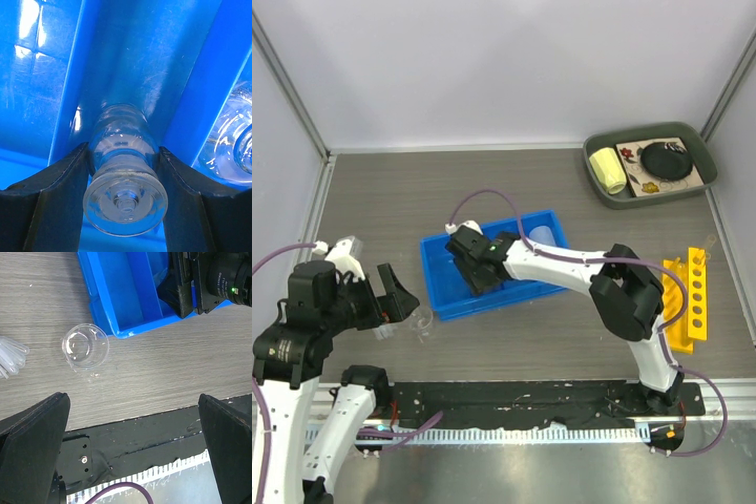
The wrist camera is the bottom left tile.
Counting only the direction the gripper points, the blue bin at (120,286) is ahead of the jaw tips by 251 mm.
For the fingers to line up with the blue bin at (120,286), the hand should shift 23 mm to the left.
